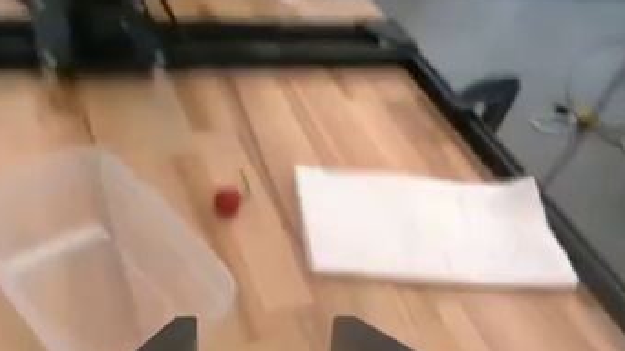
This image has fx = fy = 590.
In this photo, of the spot at (494, 309) and the spot at (481, 74), the more distant one is the spot at (481, 74).
The photo places the spot at (309, 249) at a depth of 18.6 in.
When the spot at (15, 236) and the spot at (125, 74) are compared by camera distance, the farther is the spot at (125, 74).
In this image, the depth of the spot at (461, 340) is roughly 17.9 in.
Looking through the camera, the spot at (540, 64) is about 114.8 in away.
The actual distance between the spot at (15, 236) and the spot at (540, 64) is close to 111.9 in.
